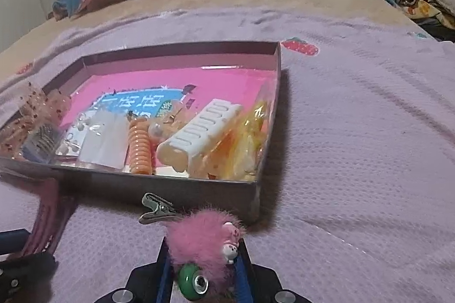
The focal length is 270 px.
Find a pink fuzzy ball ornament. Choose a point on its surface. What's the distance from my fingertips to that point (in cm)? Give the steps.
Where the fingertips would meet: pixel (205, 253), depth ≈ 12.9 cm
Pink fuzzy ball ornament: pixel (206, 236), depth ≈ 10.4 cm
Forward = object depth - fingertip depth = 10.4 - 12.9 = -2.5 cm
Right of the fingertips ≈ 0.0 cm
Down from the fingertips ≈ -1.4 cm
Straight-line distance = √(forward² + right² + down²) = √((-2.5)² + 0.0² + (-1.4)²) = 2.9 cm
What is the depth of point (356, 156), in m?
0.185
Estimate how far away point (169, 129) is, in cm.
20.9
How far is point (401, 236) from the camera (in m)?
0.133
